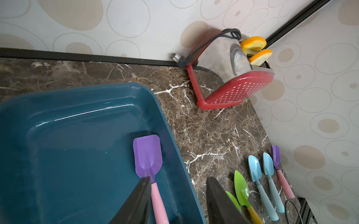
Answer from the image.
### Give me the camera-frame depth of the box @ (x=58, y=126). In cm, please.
24.0 centimetres

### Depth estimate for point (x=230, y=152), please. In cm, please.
46.7 centimetres

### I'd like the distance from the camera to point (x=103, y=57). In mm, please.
360 millimetres

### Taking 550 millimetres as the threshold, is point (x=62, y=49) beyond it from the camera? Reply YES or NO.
NO

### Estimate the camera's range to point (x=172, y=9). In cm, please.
33.6 centimetres

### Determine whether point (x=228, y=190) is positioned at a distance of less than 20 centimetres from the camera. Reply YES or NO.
NO

